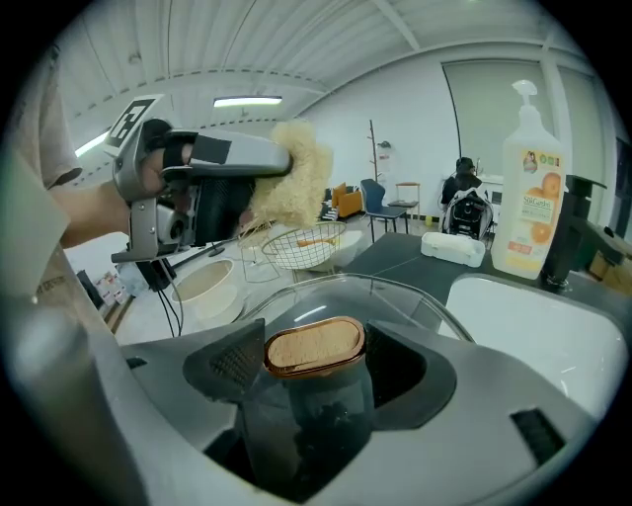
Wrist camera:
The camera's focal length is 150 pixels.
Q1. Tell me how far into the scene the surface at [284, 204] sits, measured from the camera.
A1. 12.6 cm

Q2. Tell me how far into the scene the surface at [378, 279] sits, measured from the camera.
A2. 22.6 cm

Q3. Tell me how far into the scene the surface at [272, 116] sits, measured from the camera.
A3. 320.9 cm

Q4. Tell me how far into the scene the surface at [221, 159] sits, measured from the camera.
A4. 10.3 cm

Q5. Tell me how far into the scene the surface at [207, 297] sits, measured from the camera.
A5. 95.2 cm

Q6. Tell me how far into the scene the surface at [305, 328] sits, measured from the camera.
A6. 10.8 cm

